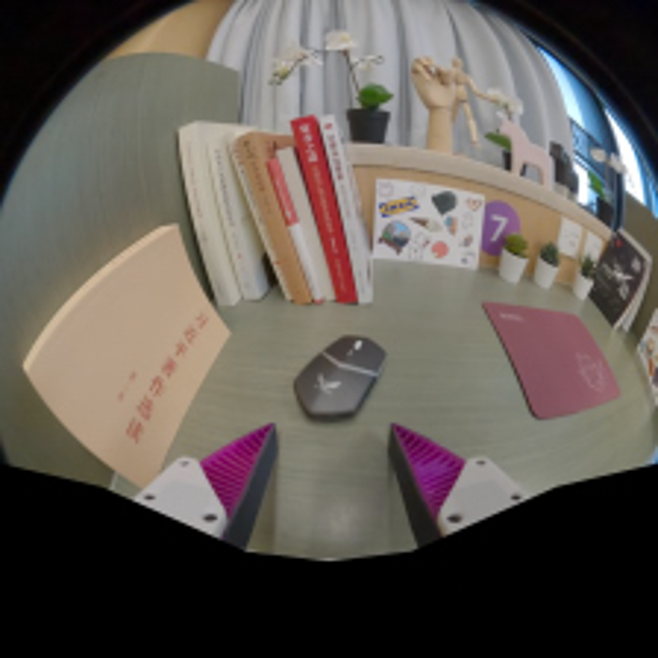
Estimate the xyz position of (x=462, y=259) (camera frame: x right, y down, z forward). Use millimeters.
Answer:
(255, -131, 435)

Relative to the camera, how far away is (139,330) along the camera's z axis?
175 mm

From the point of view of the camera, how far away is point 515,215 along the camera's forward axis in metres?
0.371

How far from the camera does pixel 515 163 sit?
0.365 meters

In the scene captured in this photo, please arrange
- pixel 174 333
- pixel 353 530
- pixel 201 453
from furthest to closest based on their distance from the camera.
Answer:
pixel 174 333 → pixel 201 453 → pixel 353 530

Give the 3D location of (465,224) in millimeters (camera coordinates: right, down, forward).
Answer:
(252, -192, 401)

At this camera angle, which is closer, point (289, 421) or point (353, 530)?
point (353, 530)

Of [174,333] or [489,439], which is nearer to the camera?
[489,439]

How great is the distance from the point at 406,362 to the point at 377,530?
173 millimetres

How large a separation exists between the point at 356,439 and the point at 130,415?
19.1 cm

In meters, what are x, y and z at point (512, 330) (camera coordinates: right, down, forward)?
(0.257, 0.003, 0.293)

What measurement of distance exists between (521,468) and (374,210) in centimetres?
43.7

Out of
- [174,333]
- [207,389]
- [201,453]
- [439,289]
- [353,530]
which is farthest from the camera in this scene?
[439,289]

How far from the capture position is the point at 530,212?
0.356m

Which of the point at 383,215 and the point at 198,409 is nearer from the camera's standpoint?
the point at 198,409

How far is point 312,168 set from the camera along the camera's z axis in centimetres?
24.0

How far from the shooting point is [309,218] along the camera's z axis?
0.279 meters

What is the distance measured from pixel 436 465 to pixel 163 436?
217mm

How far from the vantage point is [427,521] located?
6.7 centimetres

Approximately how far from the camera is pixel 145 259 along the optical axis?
7.11 inches

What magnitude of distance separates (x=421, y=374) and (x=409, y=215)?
299 mm

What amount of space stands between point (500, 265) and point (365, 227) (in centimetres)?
28.1

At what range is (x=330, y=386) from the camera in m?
0.213
